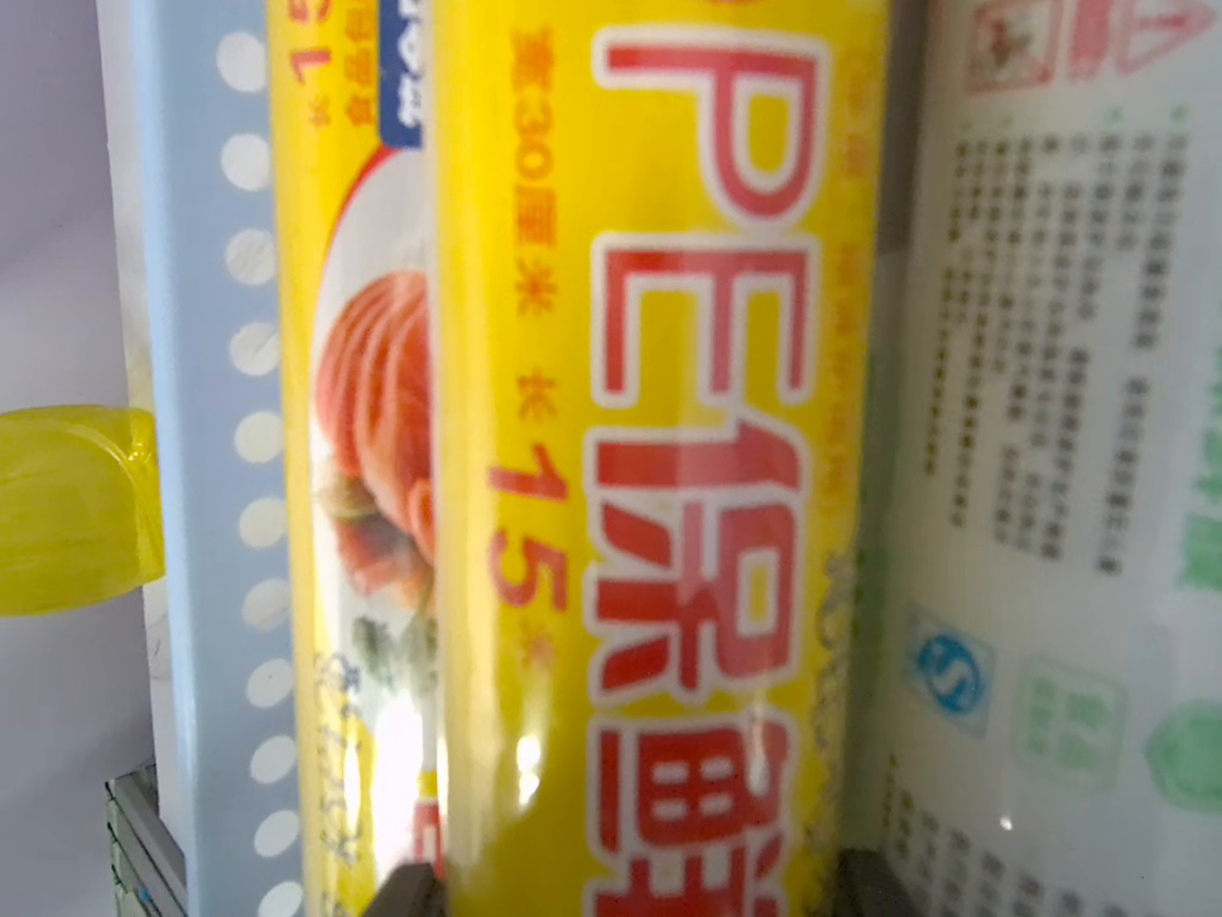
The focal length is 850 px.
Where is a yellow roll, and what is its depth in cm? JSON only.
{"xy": [665, 412], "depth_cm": 6.4}
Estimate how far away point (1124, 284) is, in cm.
7.4
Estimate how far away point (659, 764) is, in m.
0.068
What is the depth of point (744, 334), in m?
0.064
